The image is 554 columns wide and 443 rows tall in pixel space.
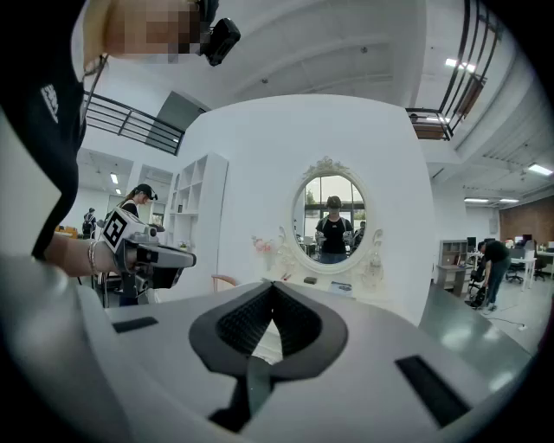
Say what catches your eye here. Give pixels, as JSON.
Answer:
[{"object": "mirror", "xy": [331, 224]}]

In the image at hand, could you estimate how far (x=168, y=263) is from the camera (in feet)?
0.58

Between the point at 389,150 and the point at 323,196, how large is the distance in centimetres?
52.7

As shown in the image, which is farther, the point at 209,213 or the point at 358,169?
the point at 209,213

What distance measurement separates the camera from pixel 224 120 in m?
1.61

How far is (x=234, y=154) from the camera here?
4.356ft

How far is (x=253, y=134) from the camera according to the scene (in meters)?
1.22

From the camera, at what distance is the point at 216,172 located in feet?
4.12

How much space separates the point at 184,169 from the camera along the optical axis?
147.8 cm

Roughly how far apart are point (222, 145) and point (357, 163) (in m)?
1.57

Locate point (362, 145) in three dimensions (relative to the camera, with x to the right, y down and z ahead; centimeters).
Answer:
(55.6, -47.2, 68.9)

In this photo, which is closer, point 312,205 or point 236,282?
point 312,205

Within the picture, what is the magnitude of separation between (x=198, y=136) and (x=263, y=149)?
6.197ft

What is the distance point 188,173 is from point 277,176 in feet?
4.30

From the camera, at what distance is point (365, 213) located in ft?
2.17

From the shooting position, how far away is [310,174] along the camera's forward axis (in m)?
0.81

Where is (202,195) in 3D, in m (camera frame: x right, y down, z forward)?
(-0.691, -0.226, 1.136)

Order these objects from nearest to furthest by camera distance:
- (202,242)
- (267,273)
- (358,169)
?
(358,169)
(267,273)
(202,242)
